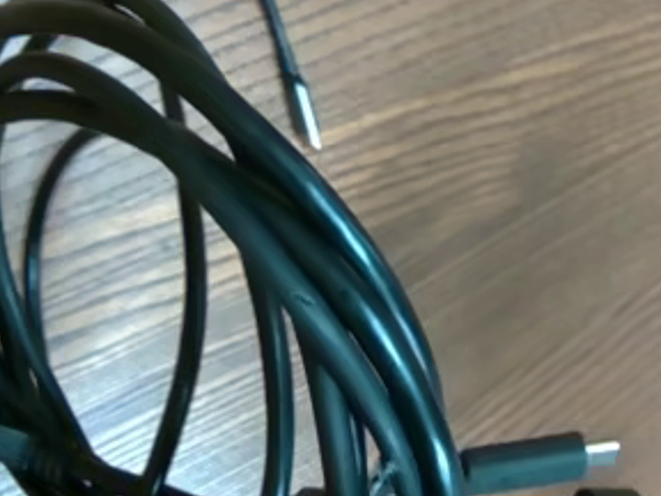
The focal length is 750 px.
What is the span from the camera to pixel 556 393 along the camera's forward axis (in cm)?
44.1

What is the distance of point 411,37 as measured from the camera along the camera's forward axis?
0.360m

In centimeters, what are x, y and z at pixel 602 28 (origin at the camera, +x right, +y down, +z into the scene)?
(15.5, -12.5, 42.1)

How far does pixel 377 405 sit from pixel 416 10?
30.4 centimetres

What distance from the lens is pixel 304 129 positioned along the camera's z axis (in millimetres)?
339

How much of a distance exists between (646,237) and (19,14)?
1.400ft

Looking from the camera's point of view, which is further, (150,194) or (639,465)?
(639,465)

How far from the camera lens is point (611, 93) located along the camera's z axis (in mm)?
431

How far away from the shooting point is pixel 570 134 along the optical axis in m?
0.418

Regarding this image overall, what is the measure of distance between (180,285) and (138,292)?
0.018 metres

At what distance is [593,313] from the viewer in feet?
1.468

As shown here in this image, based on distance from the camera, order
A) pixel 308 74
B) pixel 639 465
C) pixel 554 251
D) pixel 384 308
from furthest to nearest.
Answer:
pixel 639 465 > pixel 554 251 > pixel 308 74 > pixel 384 308

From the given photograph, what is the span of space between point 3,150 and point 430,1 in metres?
0.206

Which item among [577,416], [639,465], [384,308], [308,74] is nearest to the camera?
[384,308]

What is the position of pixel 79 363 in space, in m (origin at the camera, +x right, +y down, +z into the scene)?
(-0.101, 0.047, 0.304)

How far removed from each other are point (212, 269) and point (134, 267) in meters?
0.034

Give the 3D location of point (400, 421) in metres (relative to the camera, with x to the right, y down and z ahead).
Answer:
(0.009, 0.021, 0.092)

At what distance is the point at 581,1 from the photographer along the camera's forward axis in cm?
41.0

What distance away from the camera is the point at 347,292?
0.090 meters

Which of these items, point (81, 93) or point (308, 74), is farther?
point (308, 74)

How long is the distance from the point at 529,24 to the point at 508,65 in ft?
0.086

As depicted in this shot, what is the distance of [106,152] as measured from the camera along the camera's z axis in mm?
299

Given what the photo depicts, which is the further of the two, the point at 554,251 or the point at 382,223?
the point at 554,251
